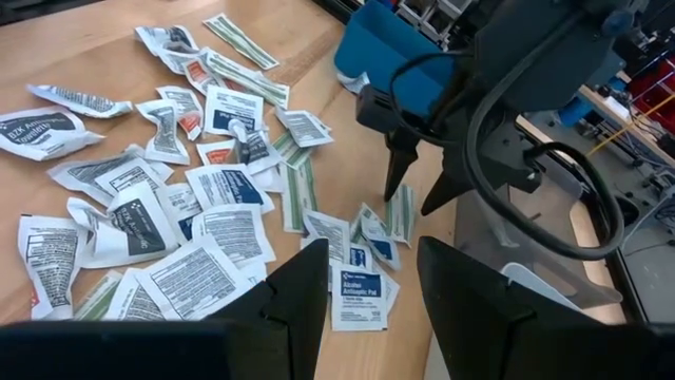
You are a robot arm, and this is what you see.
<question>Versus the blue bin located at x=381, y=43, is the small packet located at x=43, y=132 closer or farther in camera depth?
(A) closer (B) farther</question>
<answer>(A) closer</answer>
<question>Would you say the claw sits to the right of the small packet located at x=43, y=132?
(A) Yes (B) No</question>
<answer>(A) Yes</answer>
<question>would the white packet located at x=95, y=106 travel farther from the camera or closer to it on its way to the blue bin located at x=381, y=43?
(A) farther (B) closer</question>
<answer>(A) farther</answer>
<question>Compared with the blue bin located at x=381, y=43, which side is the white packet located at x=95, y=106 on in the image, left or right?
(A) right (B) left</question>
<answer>(B) left</answer>
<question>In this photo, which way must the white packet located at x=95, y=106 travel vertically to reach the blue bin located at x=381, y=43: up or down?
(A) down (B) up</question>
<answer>(B) up</answer>
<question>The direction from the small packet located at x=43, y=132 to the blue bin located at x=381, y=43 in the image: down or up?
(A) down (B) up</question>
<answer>(B) up</answer>
